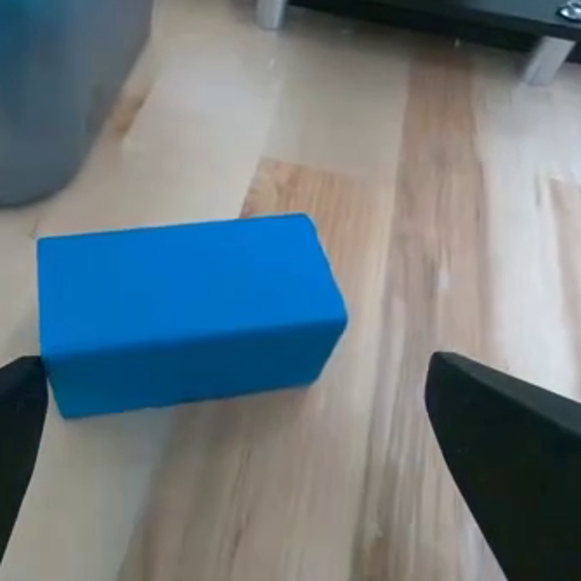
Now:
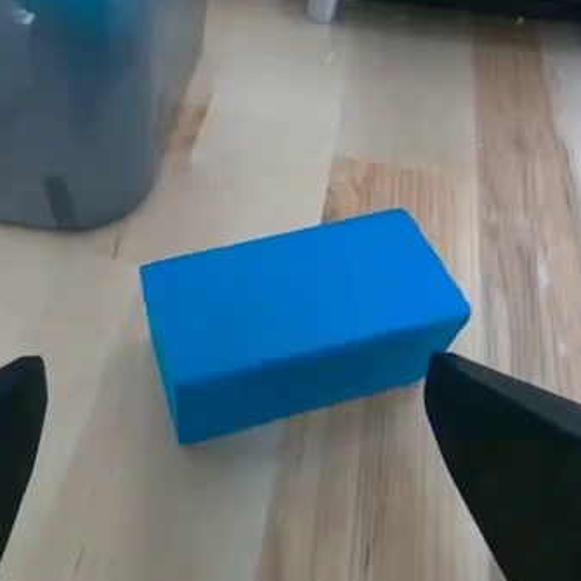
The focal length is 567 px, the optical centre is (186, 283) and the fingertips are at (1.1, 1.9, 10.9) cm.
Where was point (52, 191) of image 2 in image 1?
out of view
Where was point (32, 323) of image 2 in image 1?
out of view
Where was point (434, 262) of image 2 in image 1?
[323, 267]
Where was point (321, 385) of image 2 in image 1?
[203, 374]
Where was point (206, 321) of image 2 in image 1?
[94, 296]
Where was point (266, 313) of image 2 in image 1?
[153, 294]
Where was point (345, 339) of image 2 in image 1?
[230, 329]
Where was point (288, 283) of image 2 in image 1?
[180, 267]
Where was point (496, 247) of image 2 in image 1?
[404, 254]
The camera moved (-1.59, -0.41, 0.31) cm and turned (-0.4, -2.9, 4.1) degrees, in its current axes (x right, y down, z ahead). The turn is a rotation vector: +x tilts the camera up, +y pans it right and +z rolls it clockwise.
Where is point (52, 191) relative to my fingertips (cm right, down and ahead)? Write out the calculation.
Same point in image 1: out of view, so can't triangulate
Depth by eye ≈ 14.4 cm
Right of the camera = (x - centre x) * depth / focal length = (52 - 186) * 14.4 / 567 = -3.4 cm
Down from the camera = (y - centre y) * depth / focal length = (191 - 283) * 14.4 / 567 = -2.3 cm
From the fingertips = (right, down, depth) - fingertips = (-3.4, -2.3, 14.4) - (1.1, 1.9, 10.9) = (-4.5, -4.2, 3.5) cm
Between the fingers? no
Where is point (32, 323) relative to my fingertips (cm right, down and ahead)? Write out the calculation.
Same point in image 1: out of view, so can't triangulate
Depth by eye ≈ 14.4 cm
Right of the camera = (x - centre x) * depth / focal length = (32 - 186) * 14.4 / 567 = -3.9 cm
Down from the camera = (y - centre y) * depth / focal length = (323 - 283) * 14.4 / 567 = 1.0 cm
From the fingertips = (right, down, depth) - fingertips = (-3.9, 1.0, 14.4) - (1.1, 1.9, 10.9) = (-5.0, -0.9, 3.5) cm
Between the fingers? no
